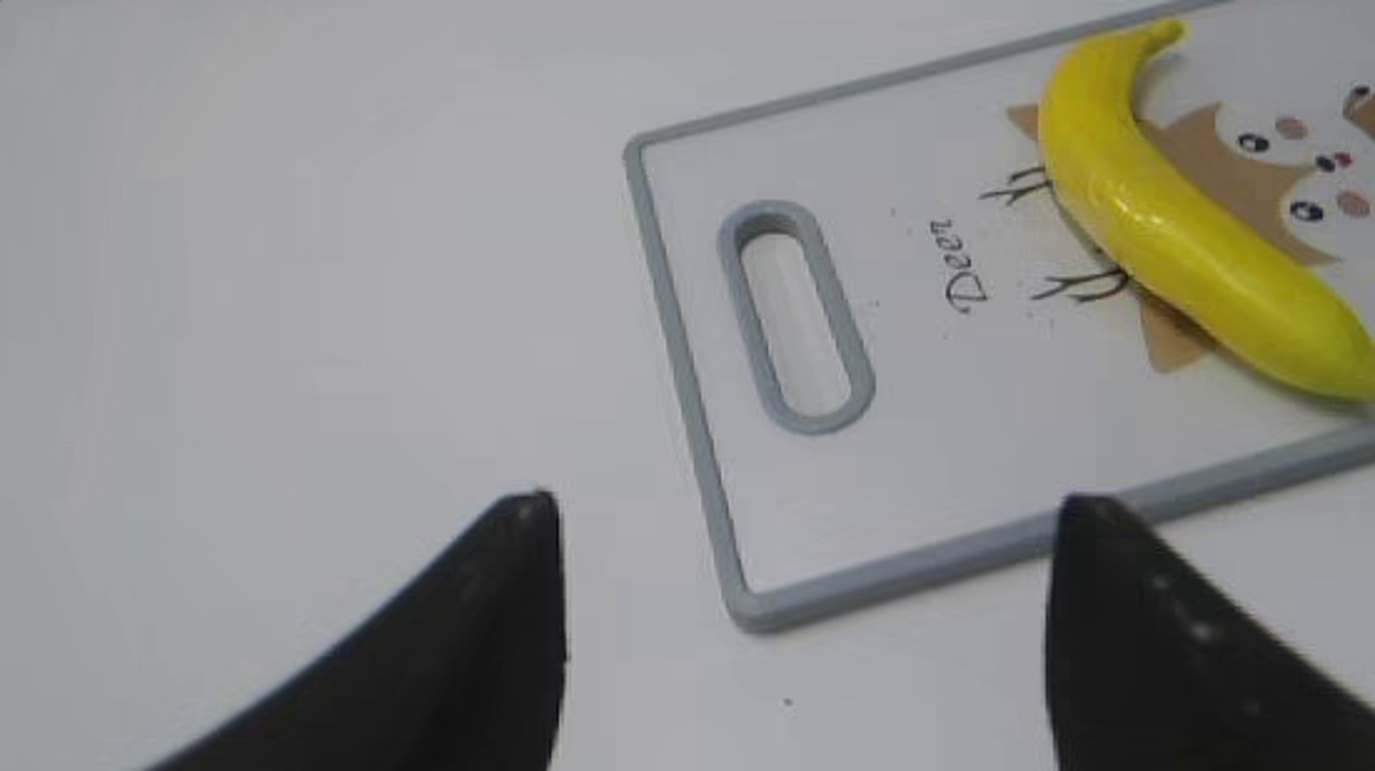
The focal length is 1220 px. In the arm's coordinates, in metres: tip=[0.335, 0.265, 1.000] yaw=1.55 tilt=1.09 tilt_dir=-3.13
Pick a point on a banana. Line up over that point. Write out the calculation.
Banana: pixel (1179, 243)
Going straight down, the gripper lands: below the image
Error right in the image ~ 0.118 m
Error up in the image ~ 0.228 m
Image right, in the arm's axes = (cos(yaw), sin(yaw)) = (cos(1.55), sin(1.55)) = (0.021, 1.000)
Image up, in the arm's axes = (-sin(yaw), cos(yaw)) = (-1.000, 0.021)
Move = error right * image right + error up * image up = 0.118 * (0.021, 1.000) + 0.228 * (-1.000, 0.021) = (-0.226, 0.123) m
New position = tip + move = (0.335, 0.265) + (-0.226, 0.123) = (0.109, 0.388) m
Distance to move = sqrt((-0.226)**2 + 0.123**2) = 0.257 m
Lined up already (within 0.02 m)? 0.257 >= 0.02, so no
